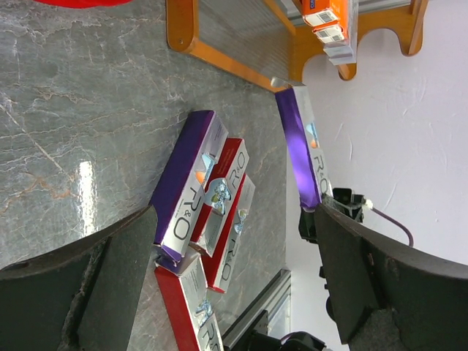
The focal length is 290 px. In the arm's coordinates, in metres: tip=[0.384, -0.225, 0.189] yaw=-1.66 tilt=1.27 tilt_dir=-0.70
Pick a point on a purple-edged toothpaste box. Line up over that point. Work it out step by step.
Purple-edged toothpaste box: at (293, 100)
Going straight down, the gripper lands at: (44, 201)
Gap right in the image: about 0.279 m
Gap up in the image: about 0.135 m
Image right, in the arm's axes = (cos(yaw), sin(yaw)) = (cos(-1.66), sin(-1.66)) = (-0.089, -0.996)
Image up, in the arm's axes = (-sin(yaw), cos(yaw)) = (0.996, -0.089)
Move = gap right * image right + gap up * image up = 0.279 * (-0.089, -0.996) + 0.135 * (0.996, -0.089) = (0.110, -0.290) m
Target = tip + move = (0.384, -0.225) + (0.110, -0.290) = (0.494, -0.515) m
Length of the move = sqrt(0.110^2 + (-0.290)^2) = 0.310 m
Lined up before moving (within 0.02 m)? 0.310 >= 0.02, so no
